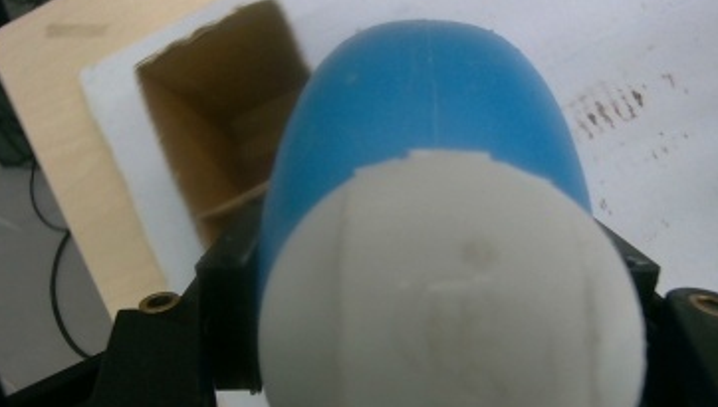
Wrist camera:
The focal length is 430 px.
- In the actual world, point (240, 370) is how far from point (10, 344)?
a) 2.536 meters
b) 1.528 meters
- b)
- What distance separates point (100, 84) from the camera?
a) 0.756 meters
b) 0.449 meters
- b)
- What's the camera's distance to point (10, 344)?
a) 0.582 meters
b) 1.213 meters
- b)
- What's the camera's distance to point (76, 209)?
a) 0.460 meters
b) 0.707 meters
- a)
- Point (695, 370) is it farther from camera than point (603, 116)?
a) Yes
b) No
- b)
